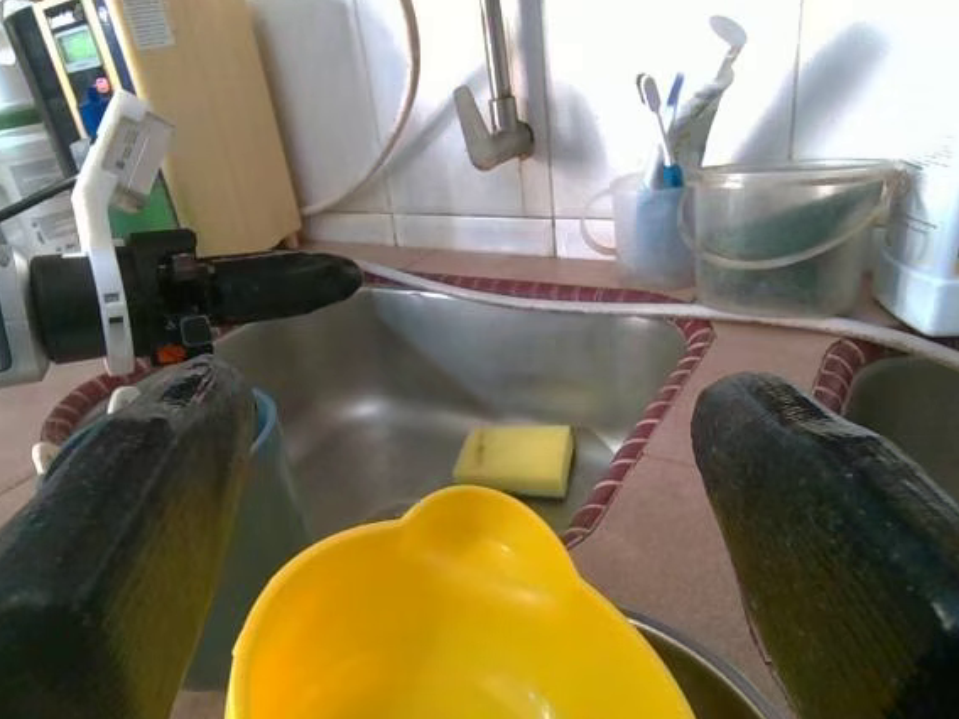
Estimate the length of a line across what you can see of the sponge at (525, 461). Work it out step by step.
Physical size: about 9.7 cm
Edge pixels: (458, 461), (569, 461)
Apparent size = 569 - 458 = 111 px
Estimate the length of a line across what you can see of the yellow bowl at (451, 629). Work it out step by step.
Physical size: about 10.0 cm
Edge pixels: (243, 629), (633, 629)
Apparent size = 633 - 243 = 390 px
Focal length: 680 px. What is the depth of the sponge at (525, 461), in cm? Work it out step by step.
Distance = focal length * physical size / apparent size = 680 * 9.7 / 111 = 59.4 cm
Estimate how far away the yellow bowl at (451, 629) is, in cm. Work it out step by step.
Distance = focal length * physical size / apparent size = 680 * 10.0 / 390 = 17.4 cm
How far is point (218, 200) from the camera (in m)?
0.680
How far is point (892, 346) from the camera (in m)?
0.405
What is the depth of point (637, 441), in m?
0.357
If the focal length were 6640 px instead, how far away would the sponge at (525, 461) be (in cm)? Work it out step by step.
Distance = focal length * physical size / apparent size = 6640 * 9.7 / 111 = 580.3 cm
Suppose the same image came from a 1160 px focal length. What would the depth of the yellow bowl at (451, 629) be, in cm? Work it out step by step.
Distance = focal length * physical size / apparent size = 1160 * 10.0 / 390 = 29.7 cm
